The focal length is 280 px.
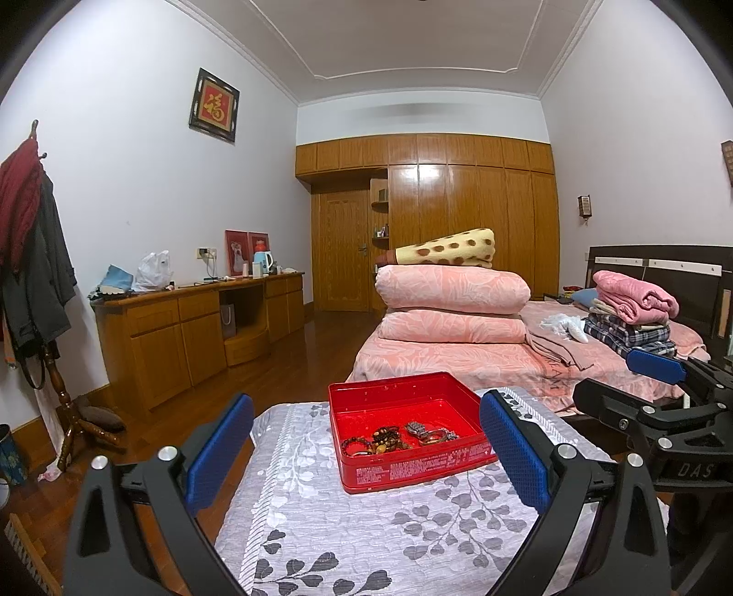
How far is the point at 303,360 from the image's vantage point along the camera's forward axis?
215.5 cm

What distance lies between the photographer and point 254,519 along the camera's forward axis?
0.825 ft

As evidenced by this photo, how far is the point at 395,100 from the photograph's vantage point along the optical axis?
10.042 ft

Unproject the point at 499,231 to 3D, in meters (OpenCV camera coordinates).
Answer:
(1.649, -1.001, 3.127)

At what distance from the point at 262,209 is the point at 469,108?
3.02m

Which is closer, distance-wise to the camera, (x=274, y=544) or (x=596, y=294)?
(x=274, y=544)

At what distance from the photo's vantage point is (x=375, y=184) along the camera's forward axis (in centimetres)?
351.1

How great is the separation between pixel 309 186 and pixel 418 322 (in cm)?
363.3

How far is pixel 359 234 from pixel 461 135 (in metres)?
2.01

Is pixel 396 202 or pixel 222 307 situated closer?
pixel 222 307

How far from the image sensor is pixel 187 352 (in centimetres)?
143.6

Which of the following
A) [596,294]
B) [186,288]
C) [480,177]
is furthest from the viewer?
[480,177]

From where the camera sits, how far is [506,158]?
2.91 metres

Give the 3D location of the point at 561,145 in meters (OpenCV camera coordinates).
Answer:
(2.475, -2.126, 2.460)

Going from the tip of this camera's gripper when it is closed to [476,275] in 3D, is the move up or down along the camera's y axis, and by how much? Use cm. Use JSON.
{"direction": "up", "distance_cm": 18.2}

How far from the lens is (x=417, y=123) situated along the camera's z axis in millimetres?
3074

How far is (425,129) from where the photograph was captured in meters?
3.07

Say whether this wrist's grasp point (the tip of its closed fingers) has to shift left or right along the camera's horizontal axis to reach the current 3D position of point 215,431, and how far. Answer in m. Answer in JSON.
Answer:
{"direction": "left", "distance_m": 0.052}

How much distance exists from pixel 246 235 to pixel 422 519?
2.89m

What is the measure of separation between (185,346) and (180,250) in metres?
0.86

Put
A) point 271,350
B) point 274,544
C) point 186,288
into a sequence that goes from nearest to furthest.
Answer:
point 274,544, point 186,288, point 271,350

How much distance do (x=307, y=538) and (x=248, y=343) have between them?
194.5cm

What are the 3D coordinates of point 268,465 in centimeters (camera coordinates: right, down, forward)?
(-14.8, 23.0, 36.1)

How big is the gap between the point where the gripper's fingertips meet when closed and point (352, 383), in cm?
40.7

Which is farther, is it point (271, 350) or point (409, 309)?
point (271, 350)

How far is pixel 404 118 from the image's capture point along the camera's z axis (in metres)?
3.09

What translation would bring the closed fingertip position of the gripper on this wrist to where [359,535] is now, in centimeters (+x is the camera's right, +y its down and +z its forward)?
(-0.8, 21.6, 11.3)
